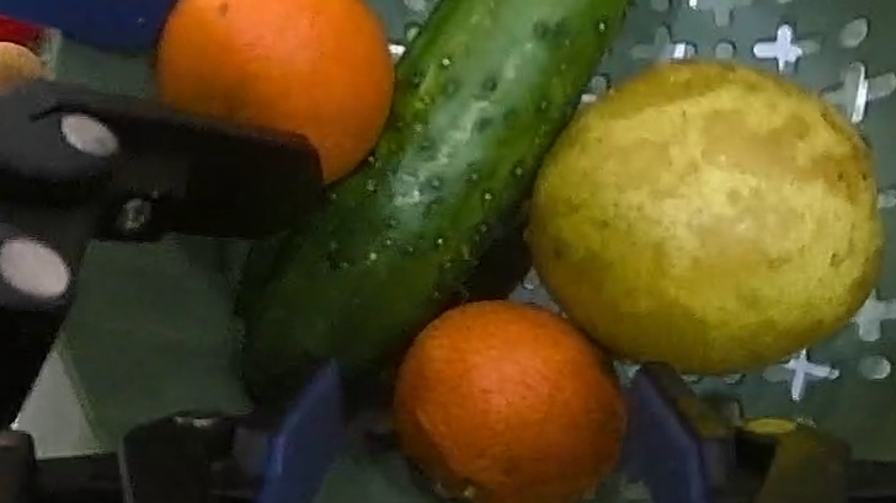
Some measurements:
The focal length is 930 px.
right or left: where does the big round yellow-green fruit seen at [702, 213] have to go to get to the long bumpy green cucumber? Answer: left
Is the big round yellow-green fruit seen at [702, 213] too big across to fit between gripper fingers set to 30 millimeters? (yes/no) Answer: yes
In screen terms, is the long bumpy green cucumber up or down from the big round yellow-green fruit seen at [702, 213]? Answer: up
